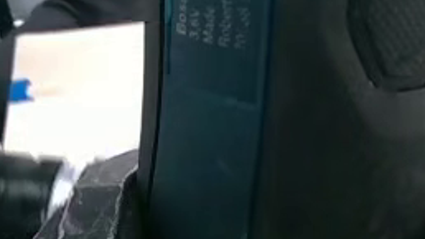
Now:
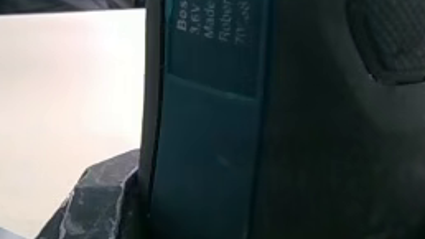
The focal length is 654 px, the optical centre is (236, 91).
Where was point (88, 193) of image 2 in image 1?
on the gripper
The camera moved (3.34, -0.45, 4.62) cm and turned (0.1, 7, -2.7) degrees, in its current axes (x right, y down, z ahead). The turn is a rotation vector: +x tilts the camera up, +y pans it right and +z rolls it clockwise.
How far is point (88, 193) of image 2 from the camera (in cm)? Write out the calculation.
In image 1: it moves with the camera, so can't triangulate
Depth by eye: about 7.8 cm
